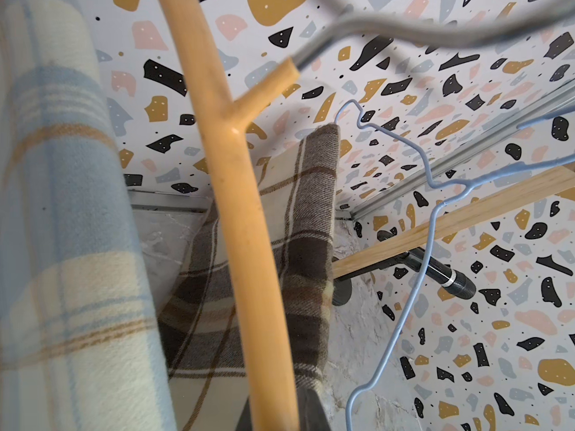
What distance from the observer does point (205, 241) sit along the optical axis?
43.5 centimetres

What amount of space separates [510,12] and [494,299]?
1.797 ft

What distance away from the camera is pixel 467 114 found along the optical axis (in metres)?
0.585

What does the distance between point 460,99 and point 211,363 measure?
55.5 centimetres

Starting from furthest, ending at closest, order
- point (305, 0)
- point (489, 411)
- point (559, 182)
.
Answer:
point (489, 411) > point (559, 182) > point (305, 0)

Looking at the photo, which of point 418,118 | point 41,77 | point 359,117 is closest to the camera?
point 41,77

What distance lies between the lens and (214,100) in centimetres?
6.6

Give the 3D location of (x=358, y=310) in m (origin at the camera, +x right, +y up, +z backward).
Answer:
(0.173, -0.219, -0.707)

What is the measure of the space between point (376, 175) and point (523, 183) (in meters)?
0.378

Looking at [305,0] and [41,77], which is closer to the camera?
[41,77]

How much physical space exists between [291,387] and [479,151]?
0.799m

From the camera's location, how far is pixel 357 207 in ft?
2.881

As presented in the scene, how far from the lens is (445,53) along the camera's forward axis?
1.368ft

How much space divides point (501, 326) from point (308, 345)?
0.644 m

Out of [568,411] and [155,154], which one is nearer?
[155,154]

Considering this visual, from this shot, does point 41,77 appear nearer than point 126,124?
Yes

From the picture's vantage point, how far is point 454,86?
0.489 meters

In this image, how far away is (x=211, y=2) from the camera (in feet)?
0.843

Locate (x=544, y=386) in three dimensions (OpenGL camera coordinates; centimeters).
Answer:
(54.8, -34.4, -61.0)

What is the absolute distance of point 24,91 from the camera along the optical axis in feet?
0.446

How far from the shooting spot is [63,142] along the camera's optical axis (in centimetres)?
13.4

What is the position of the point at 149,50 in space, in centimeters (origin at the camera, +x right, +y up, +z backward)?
(-12.2, 13.6, -27.2)

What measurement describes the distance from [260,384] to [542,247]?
31.25 inches
